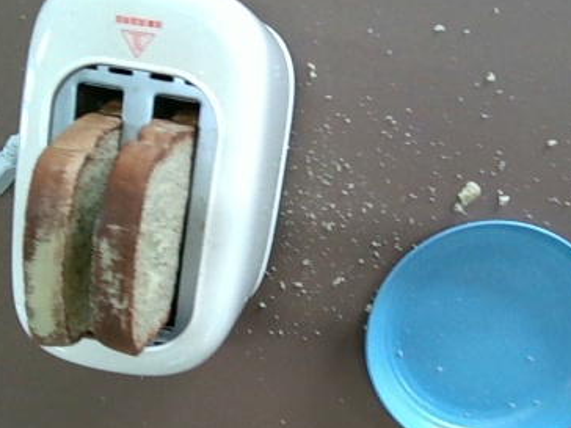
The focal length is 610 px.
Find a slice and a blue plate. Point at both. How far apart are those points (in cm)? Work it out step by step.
Slice: pixel (140, 228), depth ≈ 25.6 cm
Blue plate: pixel (493, 331), depth ≈ 49.5 cm
Difference in the image plane ≈ 23.2 cm
Depth difference = 49.5 − 25.6 = 23.9 cm
Straight-line distance = √(difference in the image plane² + depth difference²) = √(23.2² + 23.9²) = 33.3 cm
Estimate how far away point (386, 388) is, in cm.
49.0
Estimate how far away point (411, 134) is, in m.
0.472
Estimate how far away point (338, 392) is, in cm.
51.4
